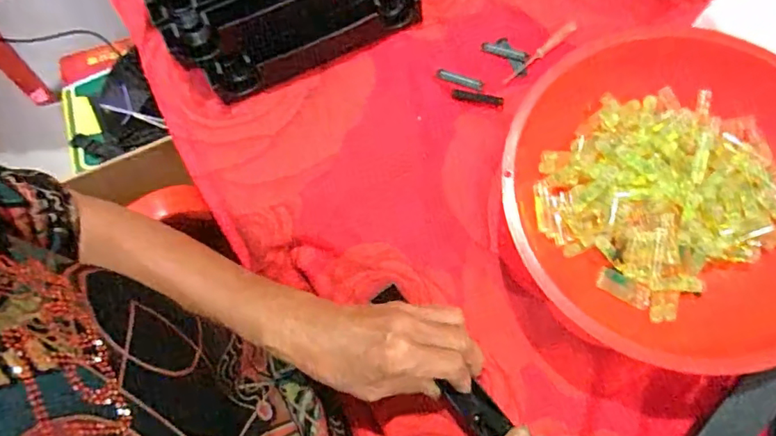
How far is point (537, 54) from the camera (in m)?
0.45
